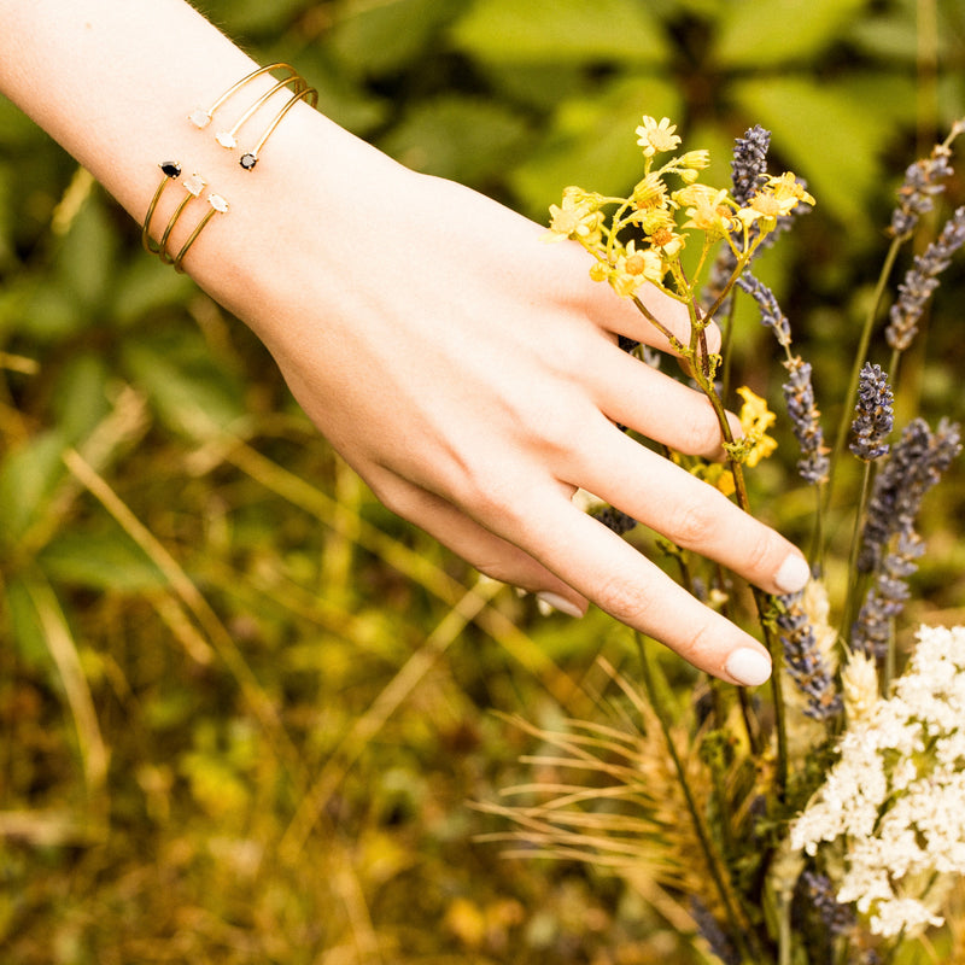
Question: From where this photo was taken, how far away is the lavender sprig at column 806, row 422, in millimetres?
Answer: around 297 millimetres

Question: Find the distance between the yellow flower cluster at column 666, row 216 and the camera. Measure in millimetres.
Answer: around 273 millimetres

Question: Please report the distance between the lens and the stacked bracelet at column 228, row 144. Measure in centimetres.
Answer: around 35.2 centimetres

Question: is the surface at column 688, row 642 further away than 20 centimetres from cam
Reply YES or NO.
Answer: YES

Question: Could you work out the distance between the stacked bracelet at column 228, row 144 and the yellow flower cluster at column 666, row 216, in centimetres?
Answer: around 13.7 centimetres

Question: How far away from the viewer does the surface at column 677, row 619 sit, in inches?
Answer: around 13.2 inches

